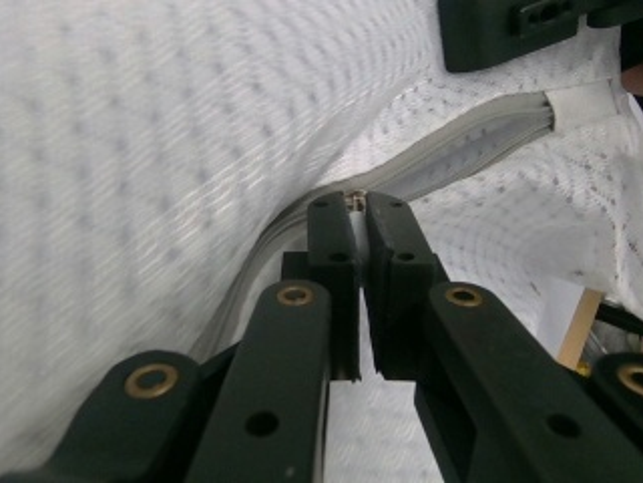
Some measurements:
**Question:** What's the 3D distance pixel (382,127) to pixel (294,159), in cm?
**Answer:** 2.8

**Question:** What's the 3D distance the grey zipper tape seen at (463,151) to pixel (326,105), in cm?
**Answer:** 4.2

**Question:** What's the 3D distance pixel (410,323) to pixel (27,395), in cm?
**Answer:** 7.4

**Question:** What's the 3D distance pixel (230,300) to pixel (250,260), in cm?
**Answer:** 1.0

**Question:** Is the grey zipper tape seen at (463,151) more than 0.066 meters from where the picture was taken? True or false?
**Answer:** True

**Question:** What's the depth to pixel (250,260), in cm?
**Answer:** 10.0

